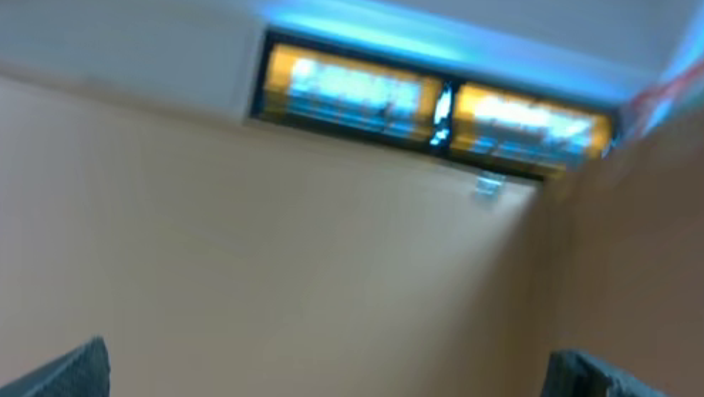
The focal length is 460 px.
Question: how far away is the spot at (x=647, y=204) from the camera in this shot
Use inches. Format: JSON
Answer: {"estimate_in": 24.4}

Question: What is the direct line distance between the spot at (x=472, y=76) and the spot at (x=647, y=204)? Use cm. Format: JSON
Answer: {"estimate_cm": 190.5}

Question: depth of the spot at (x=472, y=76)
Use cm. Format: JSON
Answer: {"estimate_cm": 240.0}

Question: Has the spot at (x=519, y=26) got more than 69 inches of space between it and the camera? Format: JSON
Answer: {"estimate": true}

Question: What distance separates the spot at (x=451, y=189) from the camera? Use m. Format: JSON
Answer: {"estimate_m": 0.818}

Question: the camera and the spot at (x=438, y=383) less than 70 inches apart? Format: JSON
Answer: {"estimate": true}

